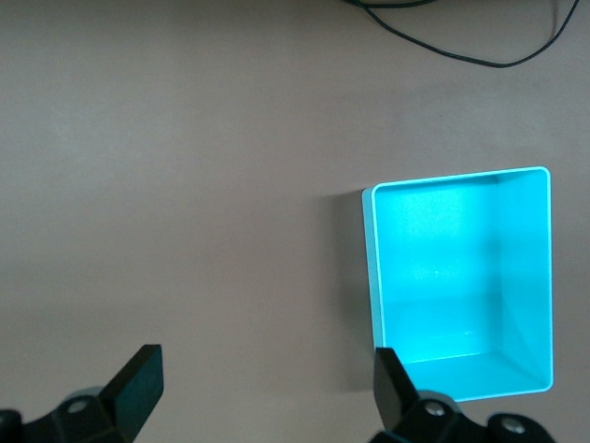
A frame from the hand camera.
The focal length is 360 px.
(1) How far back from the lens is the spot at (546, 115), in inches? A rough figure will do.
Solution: 22 in
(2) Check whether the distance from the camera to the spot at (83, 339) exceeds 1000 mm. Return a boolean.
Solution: False
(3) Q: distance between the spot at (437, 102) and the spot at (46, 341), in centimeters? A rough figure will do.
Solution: 73 cm
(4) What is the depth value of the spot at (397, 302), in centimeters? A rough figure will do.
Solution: 59 cm
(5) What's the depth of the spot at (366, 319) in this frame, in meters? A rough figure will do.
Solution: 0.59 m
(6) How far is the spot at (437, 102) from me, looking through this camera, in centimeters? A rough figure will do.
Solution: 56 cm
